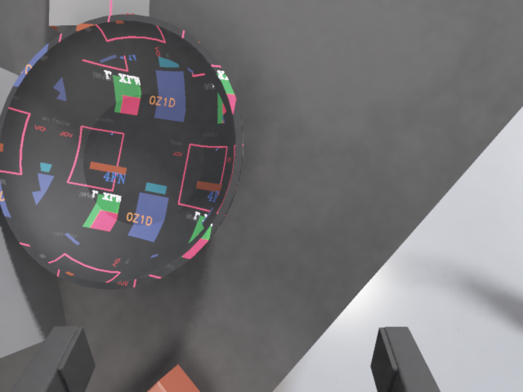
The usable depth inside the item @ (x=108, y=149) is 2.8 centimetres.
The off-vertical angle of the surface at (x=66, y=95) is 47 deg.
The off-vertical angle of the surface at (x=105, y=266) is 36 deg.
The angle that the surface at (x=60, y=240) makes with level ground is 52 deg.
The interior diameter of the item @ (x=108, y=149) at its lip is 11.5 centimetres.
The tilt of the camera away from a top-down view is 13 deg.
